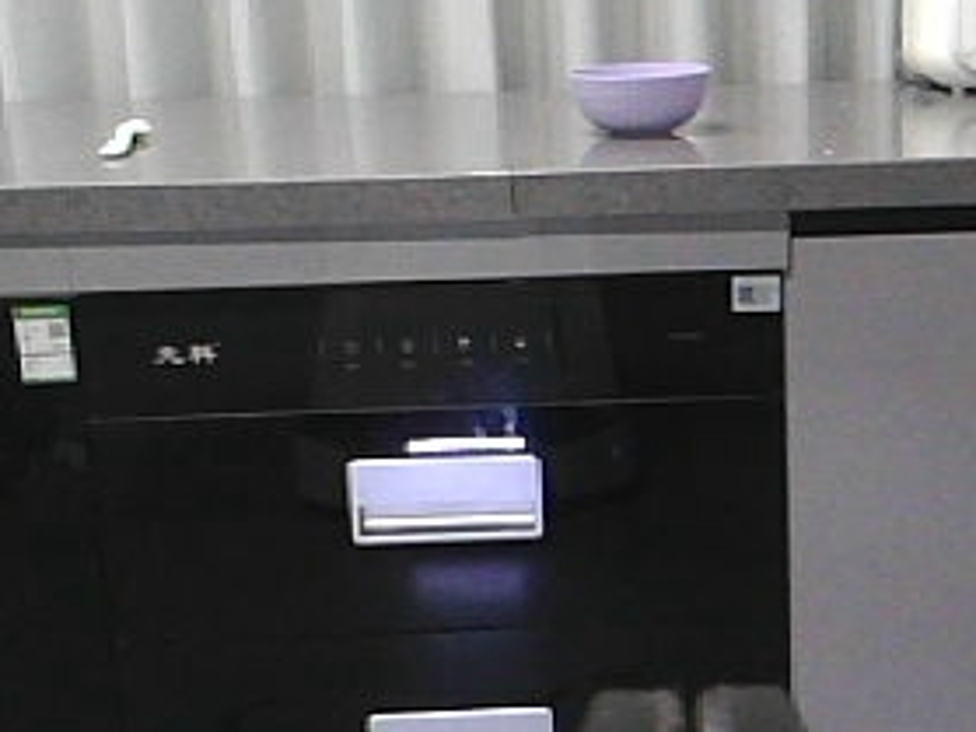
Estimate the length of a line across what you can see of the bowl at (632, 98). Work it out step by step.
Actual span: about 11.2 cm
Endpoints: (575, 98), (701, 98)
Apparent span = 701 - 575 = 126 px
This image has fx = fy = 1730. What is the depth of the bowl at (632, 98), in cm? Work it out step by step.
Distance from the camera = focal length * actual span / apparent span = 1730 * 11.2 / 126 = 153.8 cm
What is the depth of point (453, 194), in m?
1.393
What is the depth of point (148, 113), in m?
1.833
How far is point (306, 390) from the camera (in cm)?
144.4
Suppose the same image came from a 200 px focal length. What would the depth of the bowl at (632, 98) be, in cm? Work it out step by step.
Distance from the camera = focal length * actual span / apparent span = 200 * 11.2 / 126 = 17.8 cm
